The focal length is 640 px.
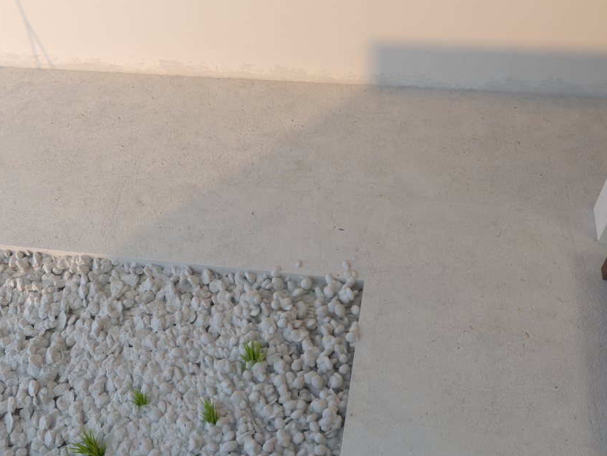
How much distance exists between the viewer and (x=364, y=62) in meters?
2.83

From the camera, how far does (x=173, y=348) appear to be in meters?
2.05

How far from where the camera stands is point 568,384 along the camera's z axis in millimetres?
1879

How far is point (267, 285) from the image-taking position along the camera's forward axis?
2.19 m

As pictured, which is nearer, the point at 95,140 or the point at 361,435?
the point at 361,435

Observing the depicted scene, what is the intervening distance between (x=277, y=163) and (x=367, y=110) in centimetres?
48

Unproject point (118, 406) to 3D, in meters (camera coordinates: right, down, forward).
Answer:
(-0.57, 0.55, 1.93)

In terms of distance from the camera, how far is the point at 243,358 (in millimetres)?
1962

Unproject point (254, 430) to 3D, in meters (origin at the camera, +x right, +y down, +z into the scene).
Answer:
(-0.15, 0.59, 1.83)

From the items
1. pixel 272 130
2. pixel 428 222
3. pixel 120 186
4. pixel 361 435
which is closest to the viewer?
pixel 361 435

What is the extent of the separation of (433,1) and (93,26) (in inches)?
57.7

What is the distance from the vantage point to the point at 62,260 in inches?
92.8

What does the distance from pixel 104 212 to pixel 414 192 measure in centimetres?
118

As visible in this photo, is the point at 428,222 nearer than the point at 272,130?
Yes

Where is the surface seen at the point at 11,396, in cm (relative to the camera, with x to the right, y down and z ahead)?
(-90, 52, 193)

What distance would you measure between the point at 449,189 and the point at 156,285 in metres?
1.14

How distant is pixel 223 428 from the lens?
1837 millimetres

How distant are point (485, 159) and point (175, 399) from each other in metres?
1.49

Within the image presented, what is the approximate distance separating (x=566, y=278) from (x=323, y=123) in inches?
46.0

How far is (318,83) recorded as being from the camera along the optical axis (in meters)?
2.94

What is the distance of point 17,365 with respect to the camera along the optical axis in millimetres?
2057

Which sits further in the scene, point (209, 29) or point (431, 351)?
point (209, 29)

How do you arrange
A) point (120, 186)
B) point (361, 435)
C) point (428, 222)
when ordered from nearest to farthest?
point (361, 435) → point (428, 222) → point (120, 186)
